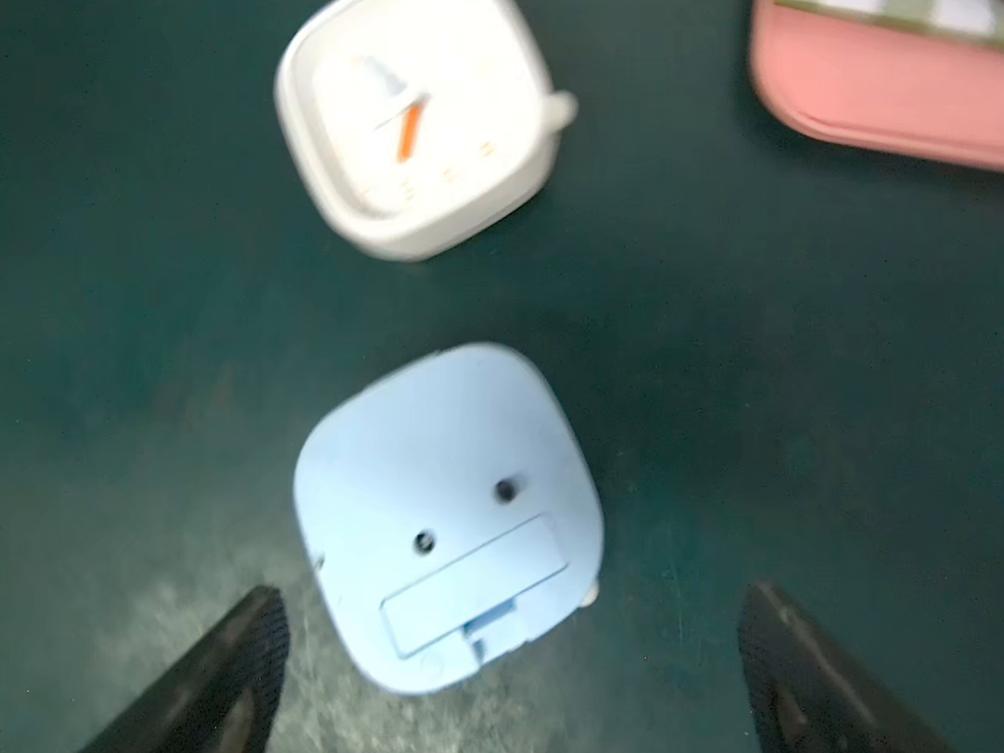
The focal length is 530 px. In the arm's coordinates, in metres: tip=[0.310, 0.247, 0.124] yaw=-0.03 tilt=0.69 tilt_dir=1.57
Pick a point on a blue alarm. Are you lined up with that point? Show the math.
Blue alarm: at (444, 501)
Where the gripper would land if it went straight down: (507, 543)
Offset right in the image ≈ -0.020 m
Offset up in the image ≈ 0.012 m
Image right, in the arm's axes = (cos(yaw), sin(yaw)) = (cos(-0.03), sin(-0.03)) = (1.000, -0.030)
Image up, in the arm's axes = (-sin(yaw), cos(yaw)) = (0.030, 1.000)
Move = offset right * image right + offset up * image up = -0.020 * (1.000, -0.030) + 0.012 * (0.030, 1.000) = (-0.020, 0.013) m
New position = tip + move = (0.310, 0.247) + (-0.020, 0.013) = (0.290, 0.260) m
Length of the move = sqrt((-0.020)^2 + 0.013^2) = 0.024 m
Lined up (within 0.02 m)? 0.024 >= 0.02, so no
